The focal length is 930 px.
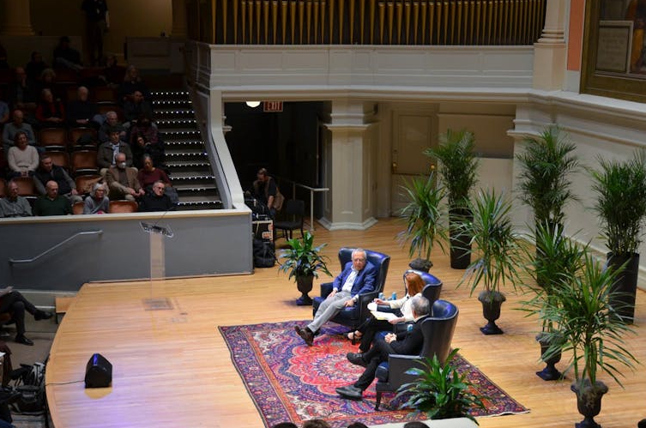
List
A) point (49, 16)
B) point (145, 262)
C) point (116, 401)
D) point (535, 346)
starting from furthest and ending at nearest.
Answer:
point (49, 16)
point (145, 262)
point (535, 346)
point (116, 401)

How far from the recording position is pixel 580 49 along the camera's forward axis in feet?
39.4

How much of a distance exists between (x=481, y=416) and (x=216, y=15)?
25.8ft

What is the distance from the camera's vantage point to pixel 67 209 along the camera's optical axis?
36.2 ft

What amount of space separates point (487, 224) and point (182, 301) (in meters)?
3.51

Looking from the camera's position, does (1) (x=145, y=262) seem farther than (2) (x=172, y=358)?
Yes

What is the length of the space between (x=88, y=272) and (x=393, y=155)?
232 inches

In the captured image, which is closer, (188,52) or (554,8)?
(554,8)

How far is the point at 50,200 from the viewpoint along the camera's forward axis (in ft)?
36.0

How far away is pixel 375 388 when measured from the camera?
7.85 metres

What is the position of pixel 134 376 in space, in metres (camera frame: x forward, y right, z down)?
(8.11, -1.66, 1.44)

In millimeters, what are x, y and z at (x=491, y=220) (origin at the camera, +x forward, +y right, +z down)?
(9555, 1727, 62)

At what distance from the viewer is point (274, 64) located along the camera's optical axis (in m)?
13.3

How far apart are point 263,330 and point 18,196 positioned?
12.0 ft

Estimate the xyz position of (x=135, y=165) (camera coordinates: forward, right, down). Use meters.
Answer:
(12.57, -2.55, -0.66)

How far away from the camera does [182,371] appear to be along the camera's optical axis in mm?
8261

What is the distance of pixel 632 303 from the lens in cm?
943

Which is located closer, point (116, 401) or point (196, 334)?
point (116, 401)

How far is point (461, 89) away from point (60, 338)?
6.81 meters

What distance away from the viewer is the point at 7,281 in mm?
10652

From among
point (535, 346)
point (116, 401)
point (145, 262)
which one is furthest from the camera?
point (145, 262)

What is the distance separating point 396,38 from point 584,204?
3757 mm

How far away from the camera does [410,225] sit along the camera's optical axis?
428 inches
